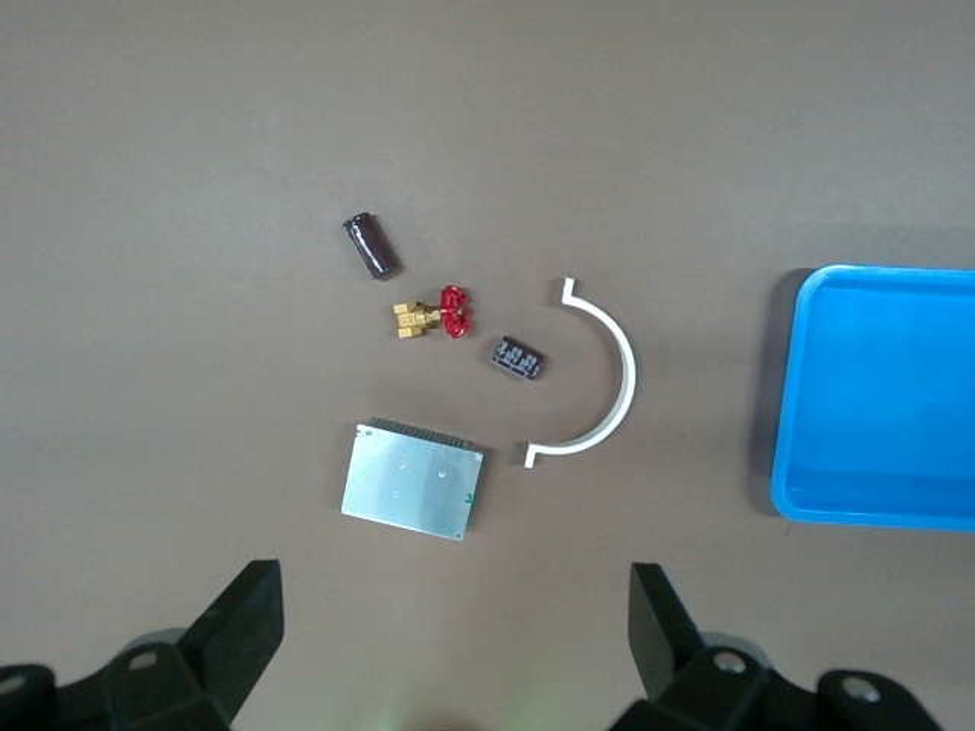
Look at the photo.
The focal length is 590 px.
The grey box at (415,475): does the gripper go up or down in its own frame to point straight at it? Down
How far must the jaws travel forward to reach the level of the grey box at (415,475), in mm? 430 mm
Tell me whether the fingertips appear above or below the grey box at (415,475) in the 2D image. Below
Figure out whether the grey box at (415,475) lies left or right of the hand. Left
